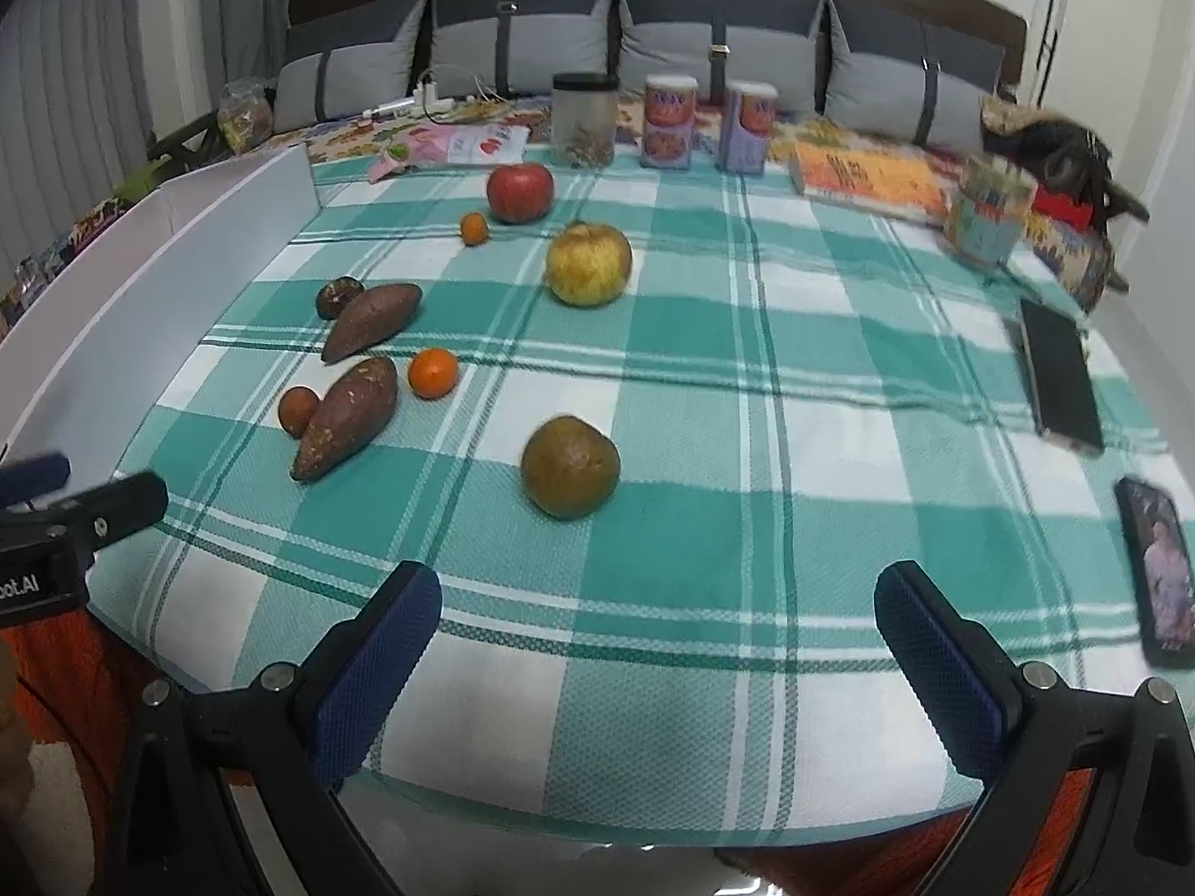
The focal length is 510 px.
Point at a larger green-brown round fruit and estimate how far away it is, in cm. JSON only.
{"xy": [570, 462], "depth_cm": 23.1}
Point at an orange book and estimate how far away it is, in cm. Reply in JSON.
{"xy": [886, 183], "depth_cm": 57.9}
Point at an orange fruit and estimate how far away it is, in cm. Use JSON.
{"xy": [431, 375], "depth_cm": 29.4}
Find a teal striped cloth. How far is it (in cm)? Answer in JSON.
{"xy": [672, 665], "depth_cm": 20.5}
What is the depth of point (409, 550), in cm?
23.2
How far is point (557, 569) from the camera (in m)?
0.234
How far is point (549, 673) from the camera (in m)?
0.199
